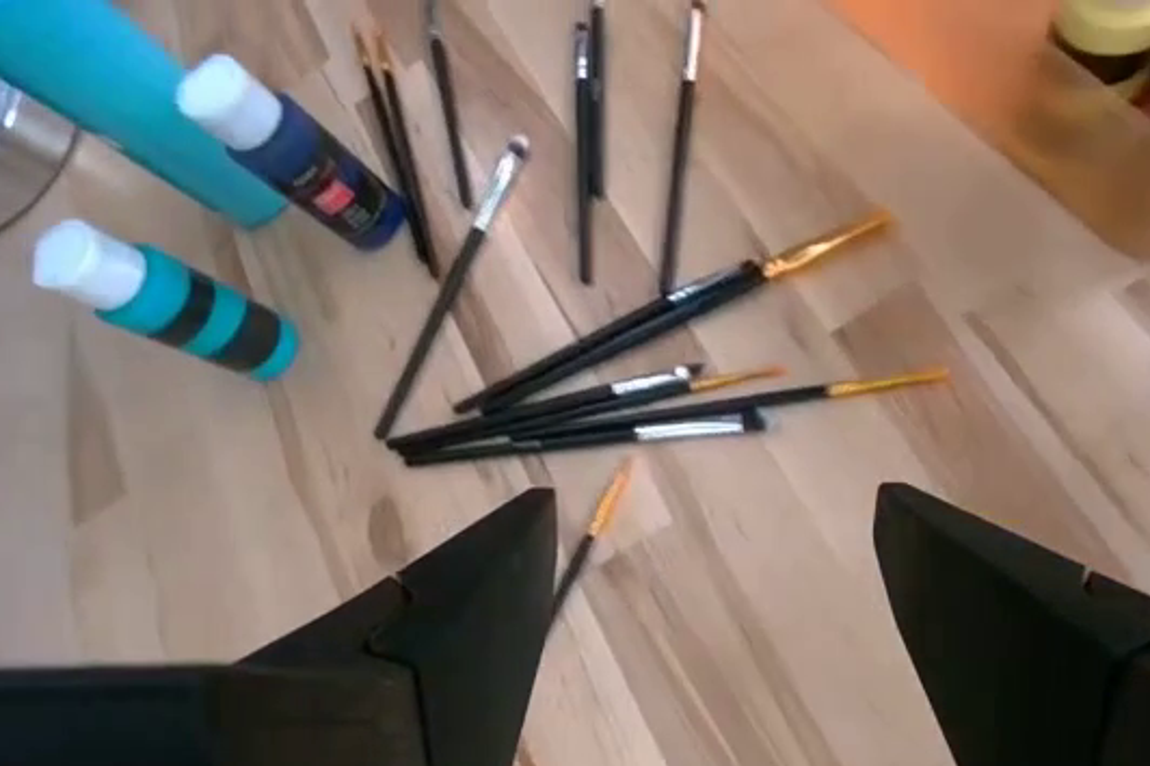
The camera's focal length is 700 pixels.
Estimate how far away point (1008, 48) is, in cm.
23.1
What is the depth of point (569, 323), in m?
0.301
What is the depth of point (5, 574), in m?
0.336
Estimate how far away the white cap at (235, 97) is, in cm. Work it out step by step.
Real size ≈ 2.6 cm
Edge pixels: (208, 130), (254, 76)
Size in the image = √((254 − 208)² + (130 − 76)²) = 71 px
Depth = focal length × real size / size in the image = 700 × 2.6 / 71 = 25.6 cm
